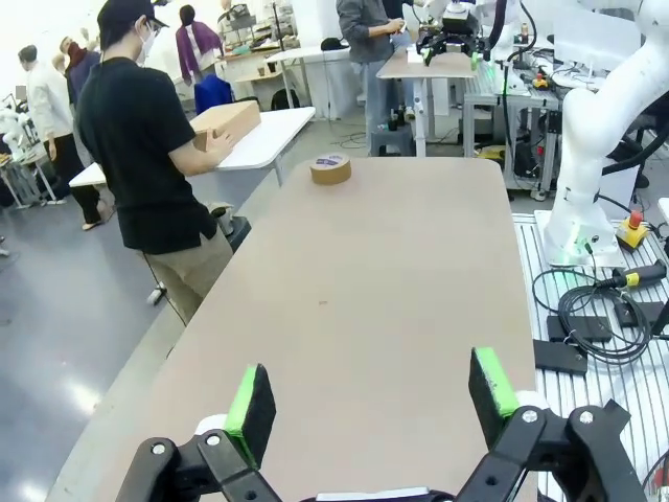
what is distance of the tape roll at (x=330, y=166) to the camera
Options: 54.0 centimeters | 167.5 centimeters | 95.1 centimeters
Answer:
95.1 centimeters
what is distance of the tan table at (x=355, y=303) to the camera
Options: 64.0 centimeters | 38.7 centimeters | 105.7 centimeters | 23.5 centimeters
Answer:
64.0 centimeters
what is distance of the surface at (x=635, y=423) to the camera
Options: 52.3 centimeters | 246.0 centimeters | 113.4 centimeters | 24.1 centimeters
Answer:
52.3 centimeters
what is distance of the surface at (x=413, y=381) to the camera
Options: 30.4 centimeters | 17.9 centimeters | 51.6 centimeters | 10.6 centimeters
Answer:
51.6 centimeters
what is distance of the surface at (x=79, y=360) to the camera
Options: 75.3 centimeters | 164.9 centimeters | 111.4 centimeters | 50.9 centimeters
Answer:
164.9 centimeters
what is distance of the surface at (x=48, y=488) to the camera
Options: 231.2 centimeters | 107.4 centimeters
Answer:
107.4 centimeters
